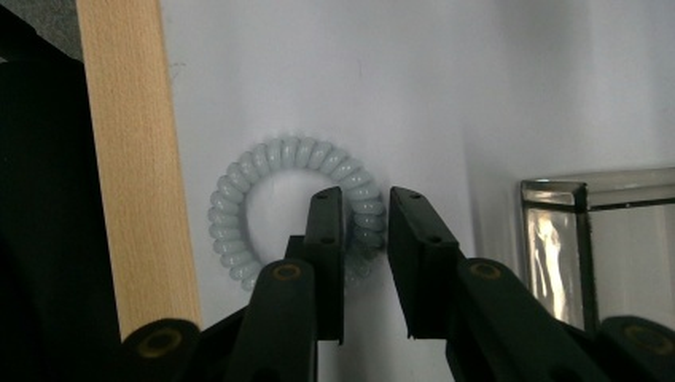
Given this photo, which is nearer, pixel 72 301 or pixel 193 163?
pixel 193 163

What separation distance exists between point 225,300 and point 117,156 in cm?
7.3

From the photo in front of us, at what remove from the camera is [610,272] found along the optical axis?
0.110m

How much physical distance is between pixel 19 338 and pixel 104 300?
4.3 cm

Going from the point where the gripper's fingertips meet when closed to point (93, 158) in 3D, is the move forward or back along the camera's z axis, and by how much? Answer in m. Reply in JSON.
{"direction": "forward", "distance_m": 0.068}

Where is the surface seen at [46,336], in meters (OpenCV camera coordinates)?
(-0.146, 0.073, 0.173)

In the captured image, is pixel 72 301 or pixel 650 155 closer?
pixel 650 155

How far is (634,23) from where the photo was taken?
10.6 centimetres

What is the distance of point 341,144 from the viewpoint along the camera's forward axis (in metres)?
0.108

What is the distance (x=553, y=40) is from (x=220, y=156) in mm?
110

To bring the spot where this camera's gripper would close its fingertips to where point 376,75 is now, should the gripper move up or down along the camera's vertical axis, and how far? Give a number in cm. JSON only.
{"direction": "up", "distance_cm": 4.2}

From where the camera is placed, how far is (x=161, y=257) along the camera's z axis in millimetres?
132

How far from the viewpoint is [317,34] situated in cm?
10.7

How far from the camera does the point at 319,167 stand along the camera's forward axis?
0.335ft

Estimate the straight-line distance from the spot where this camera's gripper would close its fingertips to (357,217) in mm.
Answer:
19

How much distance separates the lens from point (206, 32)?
107 millimetres

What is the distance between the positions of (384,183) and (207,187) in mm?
55

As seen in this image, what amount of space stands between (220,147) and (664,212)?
142 millimetres

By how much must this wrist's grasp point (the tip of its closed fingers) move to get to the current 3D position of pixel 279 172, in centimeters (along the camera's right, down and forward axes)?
(-2.7, -1.2, -0.3)

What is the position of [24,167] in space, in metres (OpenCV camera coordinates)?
(-0.158, -0.012, 0.174)

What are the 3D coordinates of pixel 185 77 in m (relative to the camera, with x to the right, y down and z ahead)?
(-0.047, -0.035, 0.108)

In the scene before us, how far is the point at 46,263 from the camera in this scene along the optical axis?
173mm

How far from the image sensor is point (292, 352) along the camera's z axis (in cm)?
4.8

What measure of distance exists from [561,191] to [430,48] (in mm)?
56

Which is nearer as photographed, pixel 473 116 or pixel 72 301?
pixel 473 116
